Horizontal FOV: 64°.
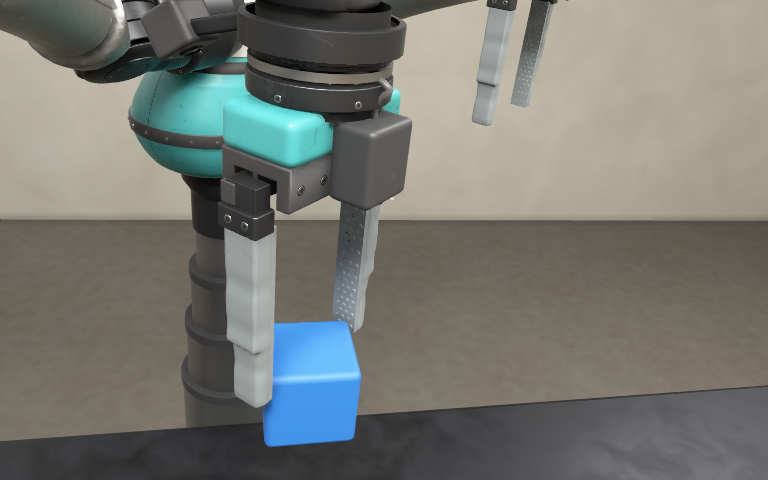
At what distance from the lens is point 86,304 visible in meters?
2.213

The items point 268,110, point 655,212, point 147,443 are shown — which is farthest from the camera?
point 655,212

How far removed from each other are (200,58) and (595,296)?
2294mm

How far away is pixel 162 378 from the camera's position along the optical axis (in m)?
1.929

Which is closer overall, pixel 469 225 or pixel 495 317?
pixel 495 317

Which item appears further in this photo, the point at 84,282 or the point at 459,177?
the point at 459,177

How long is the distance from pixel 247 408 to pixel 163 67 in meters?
0.578

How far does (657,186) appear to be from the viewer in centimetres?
330.2

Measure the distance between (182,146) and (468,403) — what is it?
1482 mm

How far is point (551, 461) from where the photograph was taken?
30.69 inches

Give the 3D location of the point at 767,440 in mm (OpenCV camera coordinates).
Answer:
(533, 278, 855)

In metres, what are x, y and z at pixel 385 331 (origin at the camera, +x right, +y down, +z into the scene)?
(0.006, 0.336, 2.264)

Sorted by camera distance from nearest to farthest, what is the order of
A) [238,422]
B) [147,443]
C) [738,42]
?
[147,443], [238,422], [738,42]

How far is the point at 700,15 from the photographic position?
286.7 centimetres

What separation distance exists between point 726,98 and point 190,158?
313.6cm

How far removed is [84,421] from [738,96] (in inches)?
127.38

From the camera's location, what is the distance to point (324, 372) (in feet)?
1.051

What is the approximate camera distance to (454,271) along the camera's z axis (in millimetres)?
2695

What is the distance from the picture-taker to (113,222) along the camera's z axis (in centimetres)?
274.7

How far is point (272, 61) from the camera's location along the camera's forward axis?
24.2cm

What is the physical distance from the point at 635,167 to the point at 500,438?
2747 millimetres

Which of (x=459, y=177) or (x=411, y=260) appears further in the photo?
(x=459, y=177)

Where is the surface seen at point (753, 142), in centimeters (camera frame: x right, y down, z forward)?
(197.3, -52.1, 328.9)
